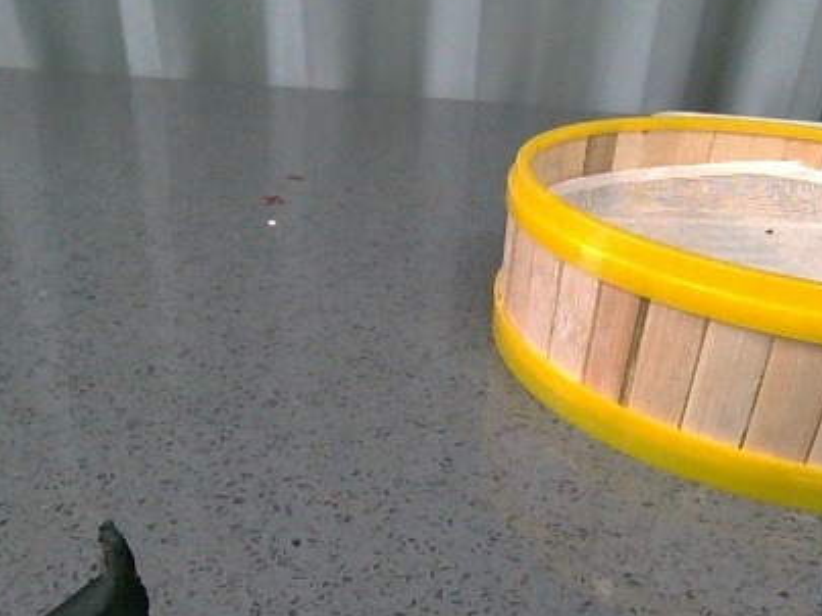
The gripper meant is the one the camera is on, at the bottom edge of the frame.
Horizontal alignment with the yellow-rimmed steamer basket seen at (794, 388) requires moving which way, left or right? Right.
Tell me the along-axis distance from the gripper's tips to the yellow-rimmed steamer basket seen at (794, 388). 11.8 cm.
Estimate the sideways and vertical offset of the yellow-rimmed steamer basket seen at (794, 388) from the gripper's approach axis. Right by 9.7 cm and down by 3.3 cm.
